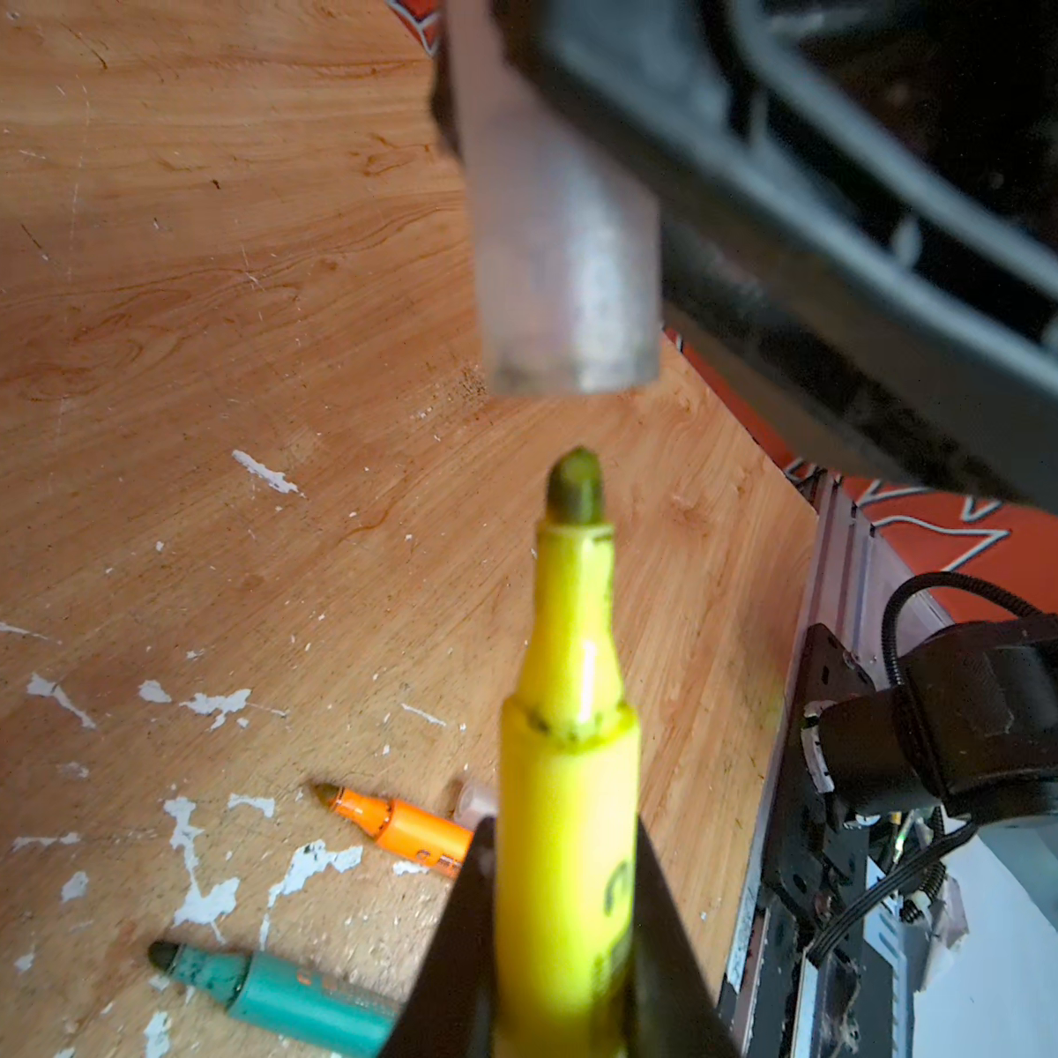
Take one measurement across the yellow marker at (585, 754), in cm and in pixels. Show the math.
Physical size ≈ 1.4 cm
Endpoints: (501, 751), (638, 757)
Apparent size = √((638 − 501)² + (757 − 751)²) = 137 px
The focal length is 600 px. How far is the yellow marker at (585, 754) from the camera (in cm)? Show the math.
Distance = focal length × physical size ÷ apparent size = 600 × 1.4 ÷ 137 = 6.1 cm
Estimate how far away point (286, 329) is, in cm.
29.2
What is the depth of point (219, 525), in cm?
23.1
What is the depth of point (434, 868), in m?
0.220
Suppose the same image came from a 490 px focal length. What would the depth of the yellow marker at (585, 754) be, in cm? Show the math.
Distance = focal length × physical size ÷ apparent size = 490 × 1.4 ÷ 137 = 5.0 cm
